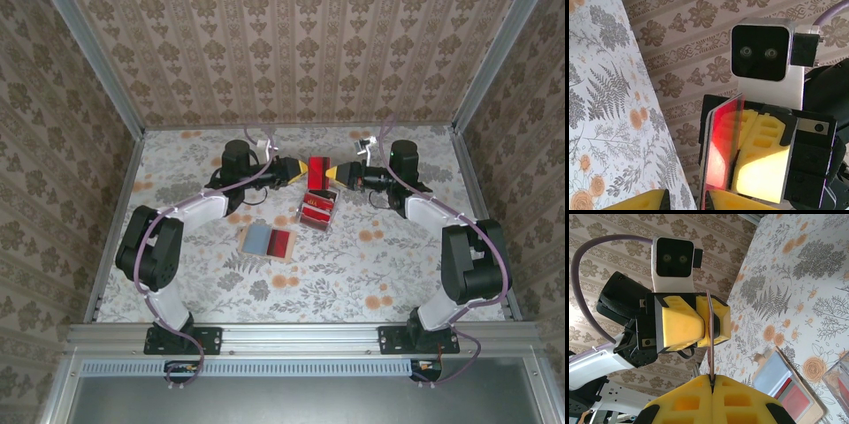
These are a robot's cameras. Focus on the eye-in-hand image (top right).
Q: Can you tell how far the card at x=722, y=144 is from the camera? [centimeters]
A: ~11.1 centimeters.
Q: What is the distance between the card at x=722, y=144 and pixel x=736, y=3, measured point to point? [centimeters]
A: ~58.2 centimeters.
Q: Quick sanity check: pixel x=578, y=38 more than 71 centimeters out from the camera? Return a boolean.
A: False
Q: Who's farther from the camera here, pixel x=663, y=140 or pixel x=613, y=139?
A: Pixel x=663, y=140.
